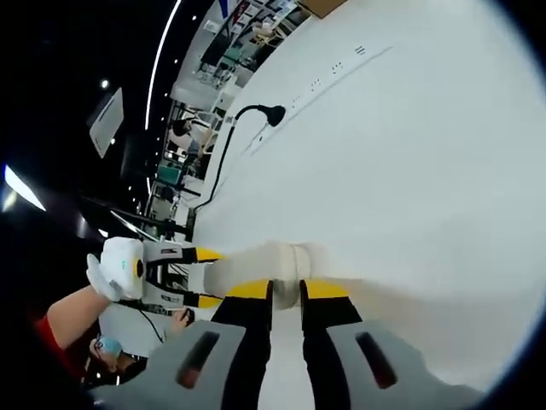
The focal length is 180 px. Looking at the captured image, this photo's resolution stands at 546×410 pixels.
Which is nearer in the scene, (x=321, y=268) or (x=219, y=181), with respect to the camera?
(x=321, y=268)

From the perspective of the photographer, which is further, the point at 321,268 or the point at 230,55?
the point at 230,55

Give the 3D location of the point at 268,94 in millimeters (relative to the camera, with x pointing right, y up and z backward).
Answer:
(-30, 252, -378)

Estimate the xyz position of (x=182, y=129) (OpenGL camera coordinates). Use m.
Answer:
(-1.293, 0.933, -2.004)

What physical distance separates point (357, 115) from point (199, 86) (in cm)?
625.7

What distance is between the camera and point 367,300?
0.09 metres

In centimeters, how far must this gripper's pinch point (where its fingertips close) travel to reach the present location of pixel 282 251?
2.0

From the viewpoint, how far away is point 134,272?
139 mm

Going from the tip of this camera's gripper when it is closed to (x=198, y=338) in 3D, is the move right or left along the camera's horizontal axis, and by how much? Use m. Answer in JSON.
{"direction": "left", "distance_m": 0.042}

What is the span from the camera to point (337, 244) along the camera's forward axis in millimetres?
128

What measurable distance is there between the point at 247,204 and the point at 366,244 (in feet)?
0.67

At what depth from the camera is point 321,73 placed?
0.709 feet

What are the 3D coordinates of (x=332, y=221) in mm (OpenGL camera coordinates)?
(41, -17, -139)

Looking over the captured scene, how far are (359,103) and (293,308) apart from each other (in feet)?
0.66

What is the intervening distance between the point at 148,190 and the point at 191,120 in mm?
3639

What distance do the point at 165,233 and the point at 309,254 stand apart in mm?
752

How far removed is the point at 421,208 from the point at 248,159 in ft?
0.99

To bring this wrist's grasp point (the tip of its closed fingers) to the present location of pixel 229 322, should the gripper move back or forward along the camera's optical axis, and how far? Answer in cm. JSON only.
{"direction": "back", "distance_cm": 6.3}

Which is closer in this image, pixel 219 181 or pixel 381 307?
pixel 381 307

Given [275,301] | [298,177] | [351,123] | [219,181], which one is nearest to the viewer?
[275,301]

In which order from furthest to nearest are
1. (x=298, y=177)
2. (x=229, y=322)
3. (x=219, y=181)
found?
(x=219, y=181) > (x=298, y=177) > (x=229, y=322)

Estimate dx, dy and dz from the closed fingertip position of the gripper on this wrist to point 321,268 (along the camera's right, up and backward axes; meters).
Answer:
(0.021, 0.001, -0.005)

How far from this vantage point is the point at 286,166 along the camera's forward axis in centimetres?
21.8

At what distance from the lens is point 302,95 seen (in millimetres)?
240

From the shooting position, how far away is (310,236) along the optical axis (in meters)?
0.15

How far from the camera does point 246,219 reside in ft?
0.87

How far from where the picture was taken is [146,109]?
373.2 cm
